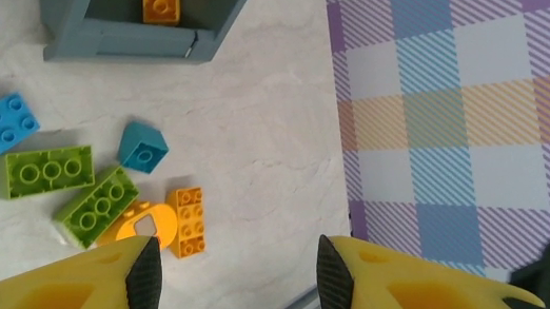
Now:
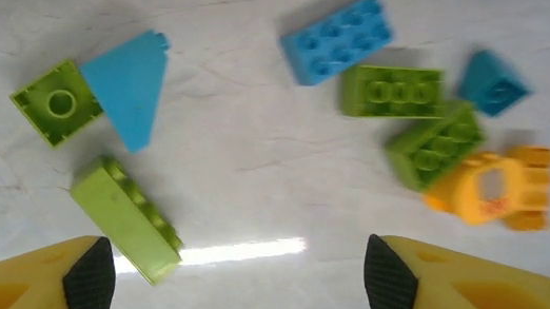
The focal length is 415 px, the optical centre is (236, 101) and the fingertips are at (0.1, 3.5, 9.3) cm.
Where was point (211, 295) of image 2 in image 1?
out of view
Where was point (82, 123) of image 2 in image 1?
out of view
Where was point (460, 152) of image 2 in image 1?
[119, 207]
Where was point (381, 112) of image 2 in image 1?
[39, 189]
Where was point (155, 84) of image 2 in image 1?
out of view
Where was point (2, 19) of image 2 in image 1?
out of view
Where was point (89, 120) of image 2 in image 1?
out of view
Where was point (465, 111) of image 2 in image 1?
[116, 174]
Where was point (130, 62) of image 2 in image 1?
out of view
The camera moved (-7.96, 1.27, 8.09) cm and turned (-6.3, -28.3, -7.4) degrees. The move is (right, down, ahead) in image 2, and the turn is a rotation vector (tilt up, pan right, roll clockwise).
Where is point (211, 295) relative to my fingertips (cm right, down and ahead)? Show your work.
In image 1: out of view, so can't triangulate
Estimated depth ~ 24.6 cm
Right of the camera = (x - centre x) * depth / focal length = (211 - 236) * 24.6 / 415 = -1.5 cm
Down from the camera = (y - centre y) * depth / focal length = (295 - 101) * 24.6 / 415 = 11.5 cm
From the fingertips = (right, down, depth) - fingertips = (-1.5, 11.5, 24.6) - (0.1, 3.5, 9.3) = (-1.6, 8.0, 15.3) cm
Between the fingers? no
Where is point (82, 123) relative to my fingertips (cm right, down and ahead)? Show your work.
In image 1: out of view, so can't triangulate
Estimated depth ~ 19.7 cm
Right of the camera = (x - centre x) * depth / focal length = (82 - 236) * 19.7 / 415 = -7.3 cm
Down from the camera = (y - centre y) * depth / focal length = (123 - 101) * 19.7 / 415 = 1.0 cm
From the fingertips = (right, down, depth) - fingertips = (-7.3, 1.0, 19.7) - (0.1, 3.5, 9.3) = (-7.4, -2.5, 10.4) cm
Between the fingers? no
